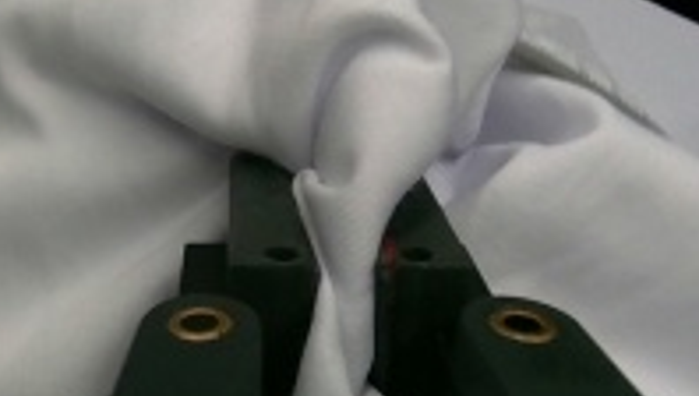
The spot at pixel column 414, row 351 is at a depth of 8.5 cm.
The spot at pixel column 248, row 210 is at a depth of 9.2 cm.
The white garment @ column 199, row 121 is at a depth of 11.4 cm.
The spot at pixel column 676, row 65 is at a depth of 37.2 cm.
